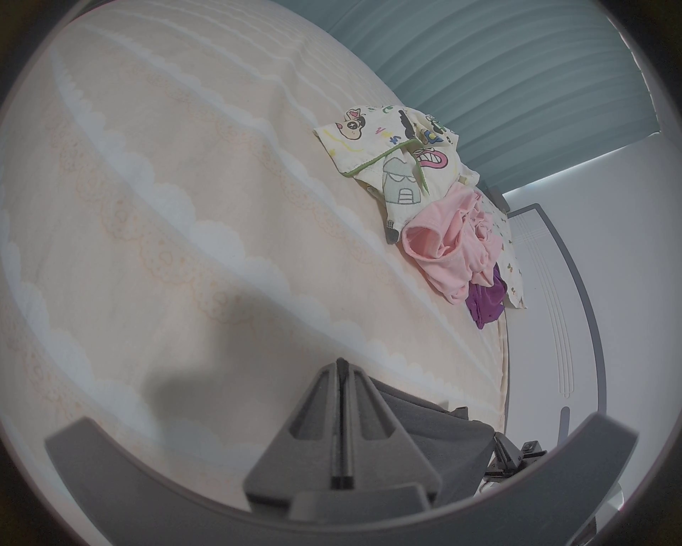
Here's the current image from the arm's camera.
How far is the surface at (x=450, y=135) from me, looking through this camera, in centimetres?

24.1 centimetres

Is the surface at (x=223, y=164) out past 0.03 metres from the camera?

yes

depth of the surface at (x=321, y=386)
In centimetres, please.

7.1 centimetres

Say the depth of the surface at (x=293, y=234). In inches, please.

3.9 inches

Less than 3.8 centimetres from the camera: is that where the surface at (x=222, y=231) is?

no

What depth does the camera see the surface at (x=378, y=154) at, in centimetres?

15.1 centimetres

